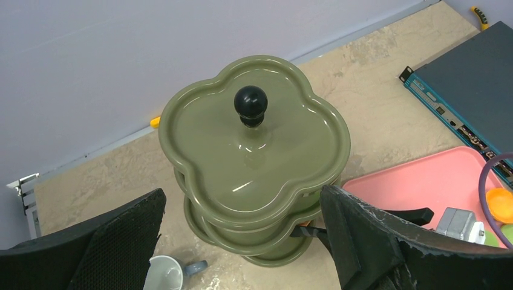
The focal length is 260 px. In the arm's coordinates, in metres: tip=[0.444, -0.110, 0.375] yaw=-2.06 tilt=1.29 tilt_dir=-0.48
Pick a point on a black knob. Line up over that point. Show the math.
Black knob: at (250, 102)
Where the gripper would land: (255, 224)
Gap right in the image ≈ -0.002 m
Gap up in the image ≈ 0.087 m
Image right, in the arm's axes = (cos(yaw), sin(yaw)) = (cos(-2.06), sin(-2.06)) = (-0.470, -0.883)
Image up, in the arm's axes = (-sin(yaw), cos(yaw)) = (0.883, -0.470)
Move = gap right · image right + gap up · image up = -0.002 · (-0.470, -0.883) + 0.087 · (0.883, -0.470) = (0.078, -0.039) m
Target = tip + move = (0.444, -0.110) + (0.078, -0.039) = (0.522, -0.149) m
Length of the move = √(0.078² + (-0.039)²) = 0.087 m
Lined up already (within 0.02 m)? 0.087 ≥ 0.02, so no
